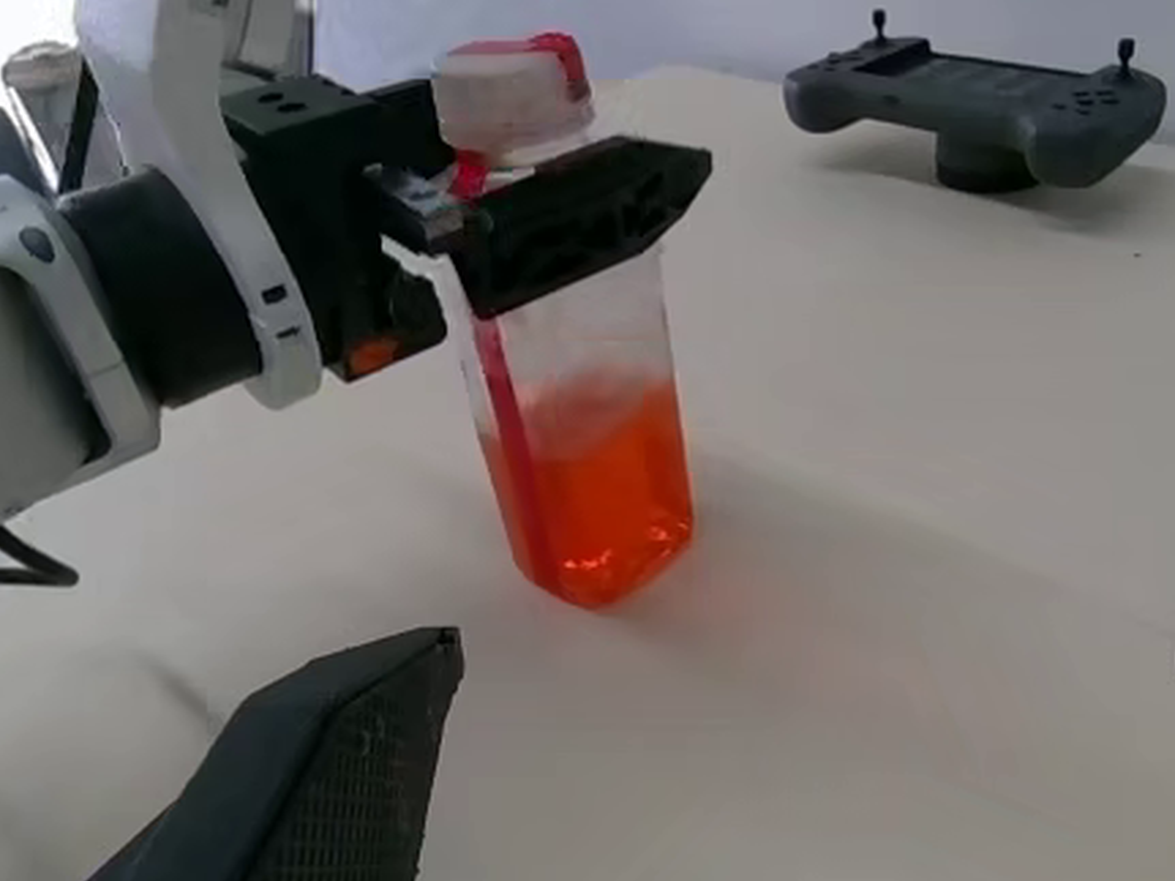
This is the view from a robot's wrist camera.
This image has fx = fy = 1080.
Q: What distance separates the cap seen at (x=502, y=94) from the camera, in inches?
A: Around 10.3 in.
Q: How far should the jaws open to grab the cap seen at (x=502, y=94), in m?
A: 0.028 m or so.
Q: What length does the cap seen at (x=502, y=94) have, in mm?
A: It's 40 mm long.
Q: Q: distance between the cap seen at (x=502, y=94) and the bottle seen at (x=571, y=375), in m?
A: Straight line: 0.075 m.
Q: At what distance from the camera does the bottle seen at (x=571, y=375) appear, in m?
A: 0.302 m.
